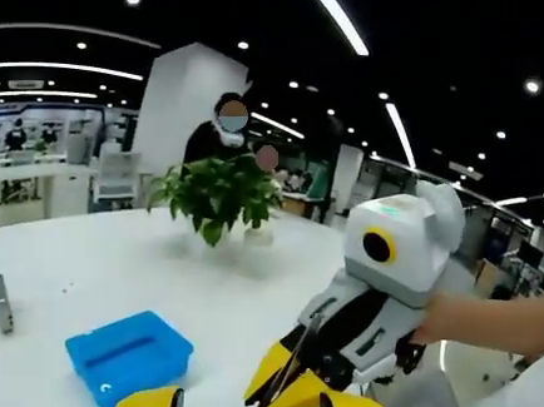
In the real scene, pixel x=87, y=222 and pixel x=473, y=204 are separated by 6.040 m, point to point.
The range from the camera to pixel x=293, y=391 is 0.130 m.
Measured from the camera, pixel x=133, y=249 sits behind pixel x=410, y=227 by 0.570 m.
